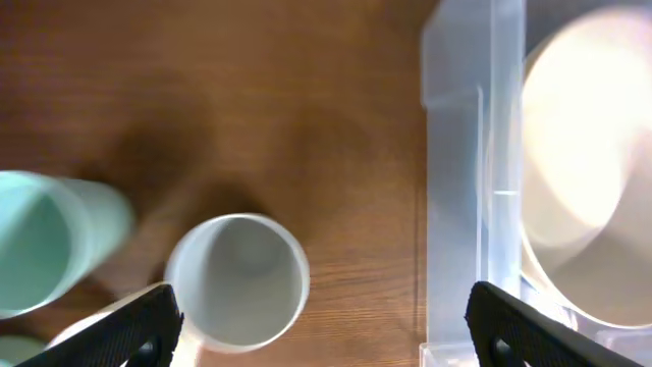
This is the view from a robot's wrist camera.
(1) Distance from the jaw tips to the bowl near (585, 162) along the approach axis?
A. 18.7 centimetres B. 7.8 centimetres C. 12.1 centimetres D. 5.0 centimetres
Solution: A.
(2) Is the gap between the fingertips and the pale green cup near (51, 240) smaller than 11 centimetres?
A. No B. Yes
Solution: A.
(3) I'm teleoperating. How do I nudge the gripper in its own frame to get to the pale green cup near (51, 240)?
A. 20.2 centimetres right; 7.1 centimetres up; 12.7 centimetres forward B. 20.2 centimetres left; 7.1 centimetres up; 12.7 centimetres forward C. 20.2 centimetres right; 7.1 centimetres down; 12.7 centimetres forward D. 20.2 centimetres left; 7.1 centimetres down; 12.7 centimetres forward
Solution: D.
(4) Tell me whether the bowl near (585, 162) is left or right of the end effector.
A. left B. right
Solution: B.
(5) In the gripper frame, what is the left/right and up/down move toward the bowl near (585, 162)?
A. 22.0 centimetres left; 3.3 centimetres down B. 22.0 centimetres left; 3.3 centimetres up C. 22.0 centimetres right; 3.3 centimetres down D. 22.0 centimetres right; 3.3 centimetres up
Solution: C.
